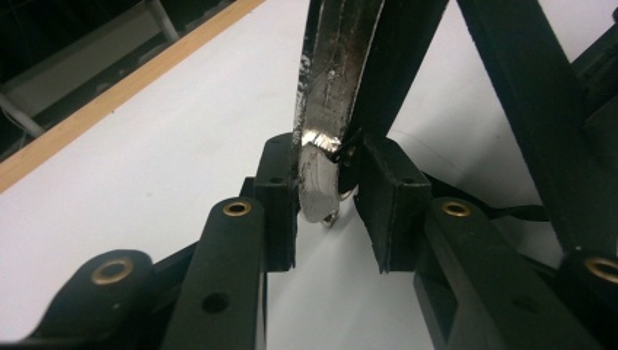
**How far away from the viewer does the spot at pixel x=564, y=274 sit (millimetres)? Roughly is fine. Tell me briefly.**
That's 64 mm.

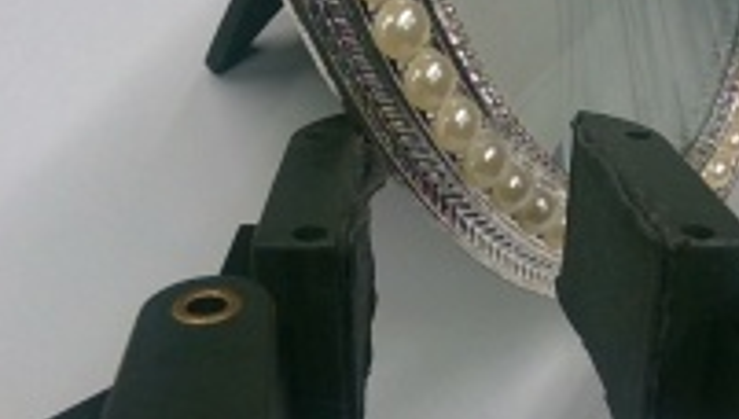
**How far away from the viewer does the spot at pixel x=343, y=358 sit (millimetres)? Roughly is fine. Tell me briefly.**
That's 84 mm.

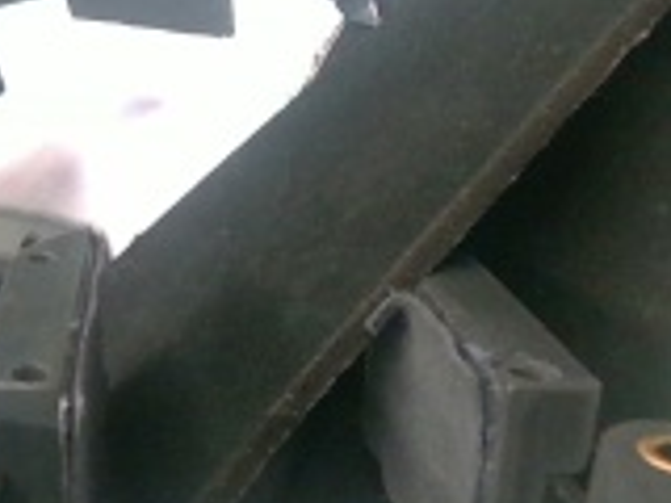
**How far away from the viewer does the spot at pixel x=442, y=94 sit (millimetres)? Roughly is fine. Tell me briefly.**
That's 109 mm.

